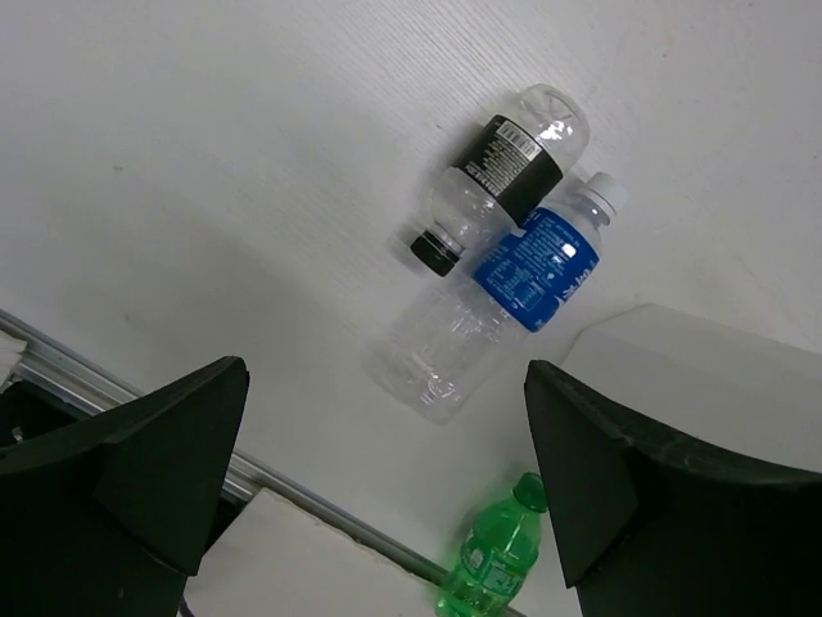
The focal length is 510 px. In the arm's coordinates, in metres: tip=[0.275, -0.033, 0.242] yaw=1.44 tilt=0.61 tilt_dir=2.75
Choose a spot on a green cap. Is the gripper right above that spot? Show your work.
Green cap: pixel (529, 491)
Going straight down, the gripper lands at: (341, 242)
Error right in the picture ≈ 0.150 m
Error up in the picture ≈ -0.209 m
Picture right, in the arm's axes = (cos(yaw), sin(yaw)) = (cos(1.44), sin(1.44)) = (0.130, 0.991)
Picture up, in the arm's axes = (-sin(yaw), cos(yaw)) = (-0.991, 0.130)
Move = error right × picture right + error up × picture up = 0.150 × (0.130, 0.991) + (-0.209) × (-0.991, 0.130) = (0.227, 0.121) m
Target = tip + move = (0.275, -0.033) + (0.227, 0.121) = (0.502, 0.088) m
Distance to move = √(0.227² + 0.121²) = 0.257 m
Lined up (within 0.02 m)? 0.257 ≥ 0.02, so no
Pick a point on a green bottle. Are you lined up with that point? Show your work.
Green bottle: pixel (501, 549)
Going straight down, the gripper lands at: (341, 242)
Error right in the picture ≈ 0.122 m
Error up in the picture ≈ -0.250 m
Picture right, in the arm's axes = (cos(yaw), sin(yaw)) = (cos(1.44), sin(1.44)) = (0.130, 0.991)
Picture up, in the arm's axes = (-sin(yaw), cos(yaw)) = (-0.991, 0.130)
Move = error right × picture right + error up × picture up = 0.122 × (0.130, 0.991) + (-0.250) × (-0.991, 0.130) = (0.264, 0.088) m
Target = tip + move = (0.275, -0.033) + (0.264, 0.088) = (0.539, 0.055) m
Distance to move = √(0.264² + 0.088²) = 0.278 m
Lined up (within 0.02 m)? 0.278 ≥ 0.02, so no
